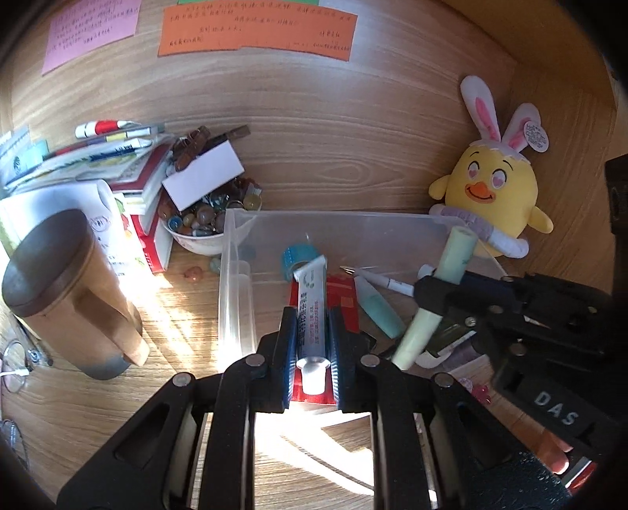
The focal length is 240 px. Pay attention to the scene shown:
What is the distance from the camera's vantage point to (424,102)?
0.262 m

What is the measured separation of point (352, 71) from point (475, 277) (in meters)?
0.252

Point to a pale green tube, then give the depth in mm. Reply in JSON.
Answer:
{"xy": [377, 310], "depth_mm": 211}

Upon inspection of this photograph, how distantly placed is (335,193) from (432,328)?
0.251 metres

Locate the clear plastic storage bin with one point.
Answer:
(235, 250)

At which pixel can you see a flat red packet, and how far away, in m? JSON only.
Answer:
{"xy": [345, 295], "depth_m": 0.194}

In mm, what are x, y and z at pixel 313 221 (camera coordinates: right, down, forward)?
(-1, -28, 207)

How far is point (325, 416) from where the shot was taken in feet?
0.301

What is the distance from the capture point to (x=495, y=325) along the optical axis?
79 millimetres

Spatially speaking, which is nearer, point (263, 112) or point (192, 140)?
point (192, 140)

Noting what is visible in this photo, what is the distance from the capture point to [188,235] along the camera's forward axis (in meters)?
0.200

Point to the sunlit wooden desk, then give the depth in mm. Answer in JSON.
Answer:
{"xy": [184, 310], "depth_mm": 196}

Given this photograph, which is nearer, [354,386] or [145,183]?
[354,386]

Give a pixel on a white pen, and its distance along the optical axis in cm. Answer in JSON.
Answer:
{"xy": [378, 278], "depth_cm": 24.6}

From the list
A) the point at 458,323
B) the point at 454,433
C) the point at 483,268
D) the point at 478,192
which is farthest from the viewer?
the point at 478,192

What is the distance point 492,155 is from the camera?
24.5cm

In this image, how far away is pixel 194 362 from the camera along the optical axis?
164 mm

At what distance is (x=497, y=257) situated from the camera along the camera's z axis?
335 millimetres

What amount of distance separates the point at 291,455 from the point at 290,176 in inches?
11.64

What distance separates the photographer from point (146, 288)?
0.201 meters

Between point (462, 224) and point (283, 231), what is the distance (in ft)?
0.678

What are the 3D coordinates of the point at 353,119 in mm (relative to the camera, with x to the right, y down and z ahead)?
(49, -167, 263)
